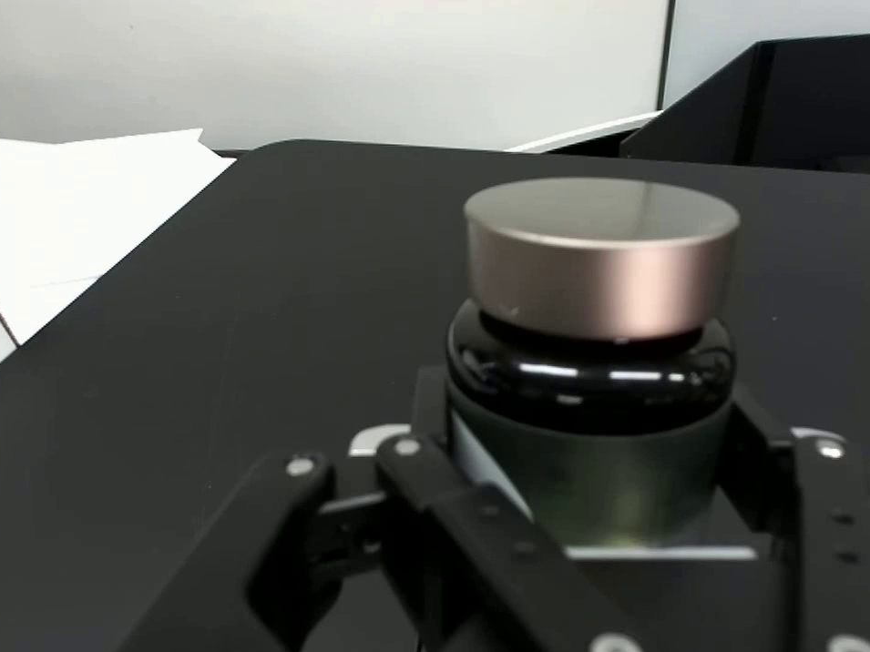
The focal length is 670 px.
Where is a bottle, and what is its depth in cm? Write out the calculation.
Pixel: (592, 358)
Edge pixels: (447, 358), (735, 365)
Size in pixels = √((735 − 447)² + (365 − 358)²) = 288 px
Actual size ≈ 5.7 cm
Depth = focal length × actual size / size in pixels = 670 × 5.7 / 288 = 13.3 cm
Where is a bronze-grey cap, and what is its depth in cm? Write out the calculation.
Pixel: (600, 251)
Edge pixels: (468, 253), (729, 264)
Size in pixels = √((729 − 468)² + (264 − 253)²) = 261 px
Actual size ≈ 5.0 cm
Depth = focal length × actual size / size in pixels = 670 × 5.0 / 261 = 12.8 cm
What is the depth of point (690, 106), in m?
1.049
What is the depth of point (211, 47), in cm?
130.5
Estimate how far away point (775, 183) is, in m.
0.538
